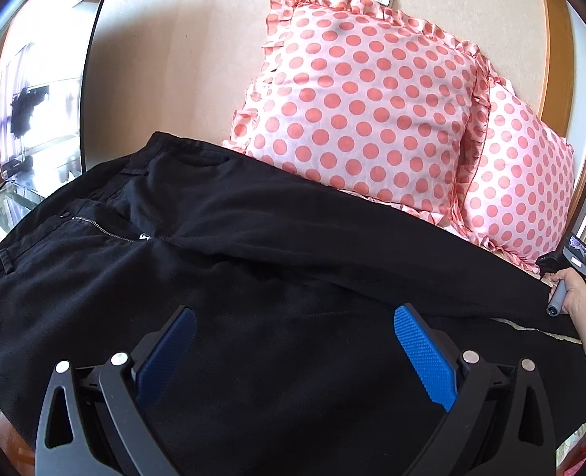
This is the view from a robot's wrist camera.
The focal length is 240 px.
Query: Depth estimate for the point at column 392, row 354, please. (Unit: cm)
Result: roughly 14.7cm
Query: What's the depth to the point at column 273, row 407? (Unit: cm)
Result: roughly 10.3cm
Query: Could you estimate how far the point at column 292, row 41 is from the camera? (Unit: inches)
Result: roughly 13.9in
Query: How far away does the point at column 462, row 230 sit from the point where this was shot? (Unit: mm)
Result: roughly 375mm
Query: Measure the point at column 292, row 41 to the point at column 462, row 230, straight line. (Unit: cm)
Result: roughly 49.2cm
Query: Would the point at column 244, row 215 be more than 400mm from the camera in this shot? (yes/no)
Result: no
